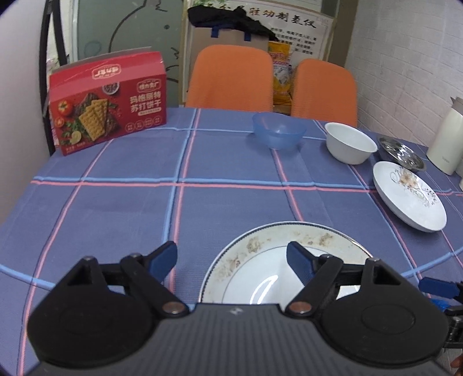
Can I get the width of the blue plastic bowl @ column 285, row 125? About 83 millimetres.
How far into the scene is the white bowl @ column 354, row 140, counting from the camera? About 395 millimetres.
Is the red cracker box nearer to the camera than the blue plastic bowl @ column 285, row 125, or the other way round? The red cracker box.
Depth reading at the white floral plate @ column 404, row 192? About 319 millimetres.
